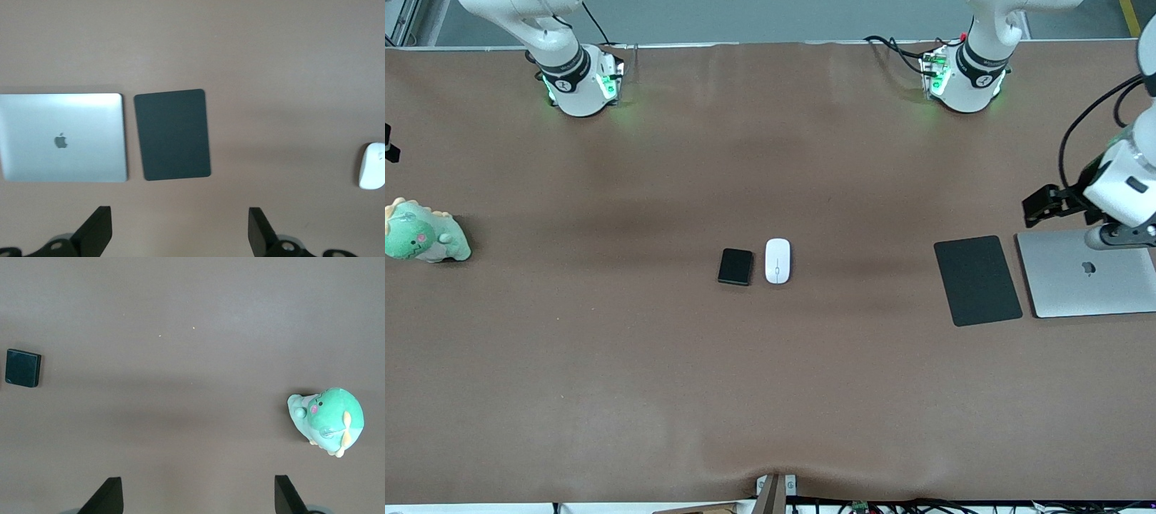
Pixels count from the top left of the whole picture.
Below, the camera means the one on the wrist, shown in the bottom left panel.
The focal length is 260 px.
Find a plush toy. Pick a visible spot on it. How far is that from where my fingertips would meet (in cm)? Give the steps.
Where the fingertips would meet: pixel (198, 480), depth ≈ 16.4 cm
Plush toy: pixel (329, 418), depth ≈ 47.8 cm
Forward = object depth − fingertip depth = 47.8 − 16.4 = 31.4 cm
Right of the fingertips ≈ 22.2 cm
Down from the fingertips ≈ 0.1 cm
Straight-line distance = √(forward² + right² + down²) = √(31.4² + 22.2² + 0.1²) = 38.5 cm
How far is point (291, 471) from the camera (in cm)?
68.3
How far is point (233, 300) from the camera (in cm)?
60.8
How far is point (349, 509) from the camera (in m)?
0.700
